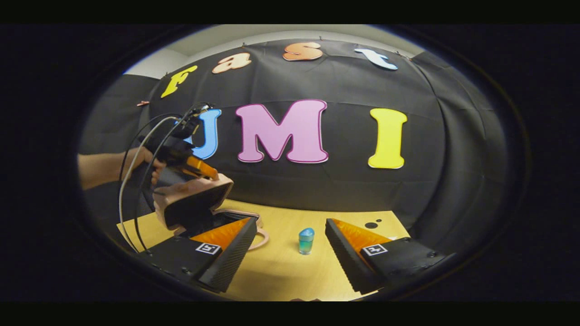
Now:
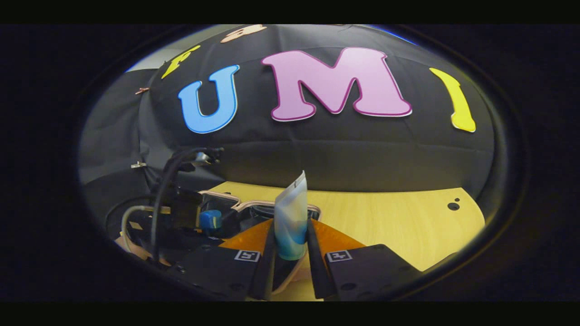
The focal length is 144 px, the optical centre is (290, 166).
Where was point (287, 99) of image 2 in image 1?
[247, 147]
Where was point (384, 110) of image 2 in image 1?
[305, 159]
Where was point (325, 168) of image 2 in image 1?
[270, 192]
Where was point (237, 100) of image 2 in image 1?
[217, 141]
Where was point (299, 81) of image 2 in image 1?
[255, 135]
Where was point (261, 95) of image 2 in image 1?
[233, 140]
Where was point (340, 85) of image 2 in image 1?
[280, 140]
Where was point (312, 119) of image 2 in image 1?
[261, 162]
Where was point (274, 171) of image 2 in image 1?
[238, 191]
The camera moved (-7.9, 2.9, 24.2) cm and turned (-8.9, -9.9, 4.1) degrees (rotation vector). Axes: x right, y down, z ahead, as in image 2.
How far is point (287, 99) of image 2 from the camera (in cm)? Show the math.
In image 1: (247, 147)
Lens distortion: too large to triangulate
Estimated depth: about 34.3 cm
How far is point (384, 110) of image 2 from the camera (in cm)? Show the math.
In image 1: (305, 159)
Lens distortion: too large to triangulate
Estimated depth: about 27.9 cm
